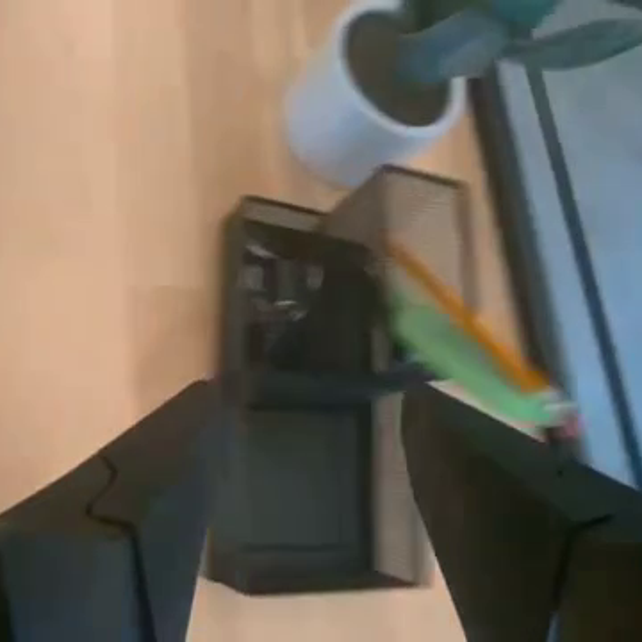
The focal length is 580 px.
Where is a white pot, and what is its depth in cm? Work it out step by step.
Pixel: (345, 136)
Opposite edges: (312, 57), (418, 153)
Size in pixels = √((418 - 312)² + (153 - 57)²) = 143 px
Physical size ≈ 8.7 cm
Distance from the camera = focal length × physical size / size in pixels = 580 × 8.7 / 143 = 35.3 cm
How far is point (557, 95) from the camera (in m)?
1.943
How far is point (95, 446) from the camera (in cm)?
29.6
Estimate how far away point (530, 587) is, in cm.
6.7
